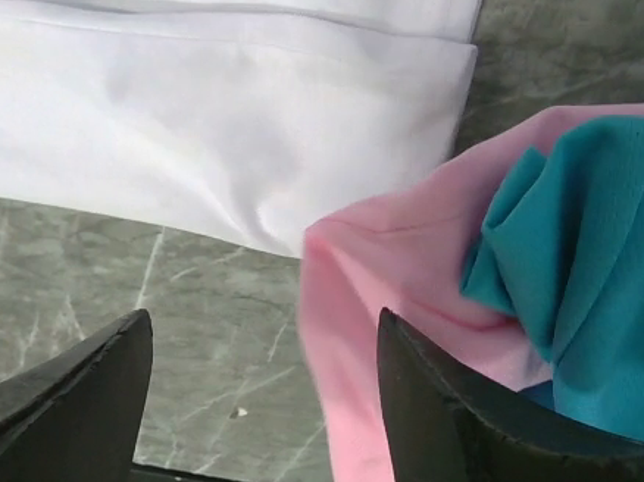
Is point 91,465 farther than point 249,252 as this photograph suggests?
No

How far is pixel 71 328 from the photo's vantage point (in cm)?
32.1

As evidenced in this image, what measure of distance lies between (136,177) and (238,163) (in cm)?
5.0

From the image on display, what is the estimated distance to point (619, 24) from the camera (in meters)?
0.205

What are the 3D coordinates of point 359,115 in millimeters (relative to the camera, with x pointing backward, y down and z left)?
(-233, -50, -15)

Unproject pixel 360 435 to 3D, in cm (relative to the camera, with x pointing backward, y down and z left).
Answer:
(-19.1, 6.4, -1.3)

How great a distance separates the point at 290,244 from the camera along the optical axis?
0.269 m

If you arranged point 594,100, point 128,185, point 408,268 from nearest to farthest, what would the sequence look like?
1. point 408,268
2. point 594,100
3. point 128,185

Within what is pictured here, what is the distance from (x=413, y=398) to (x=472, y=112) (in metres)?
0.151

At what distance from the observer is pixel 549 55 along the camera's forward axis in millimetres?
213

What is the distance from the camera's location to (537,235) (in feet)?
0.460

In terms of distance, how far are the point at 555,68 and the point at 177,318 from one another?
213 millimetres

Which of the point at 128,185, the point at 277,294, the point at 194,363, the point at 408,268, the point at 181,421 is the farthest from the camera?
the point at 181,421

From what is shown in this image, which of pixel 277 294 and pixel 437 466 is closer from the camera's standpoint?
pixel 437 466

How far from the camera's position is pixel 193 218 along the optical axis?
0.269m

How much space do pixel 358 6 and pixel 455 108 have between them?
53 mm

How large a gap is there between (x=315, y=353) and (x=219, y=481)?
0.784ft

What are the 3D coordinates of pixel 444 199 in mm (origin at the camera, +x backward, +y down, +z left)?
(-165, -12, -34)

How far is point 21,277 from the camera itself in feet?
0.995

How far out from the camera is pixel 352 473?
19.5 centimetres

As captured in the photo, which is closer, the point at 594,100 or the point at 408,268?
the point at 408,268

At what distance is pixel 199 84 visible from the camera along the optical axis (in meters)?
0.233
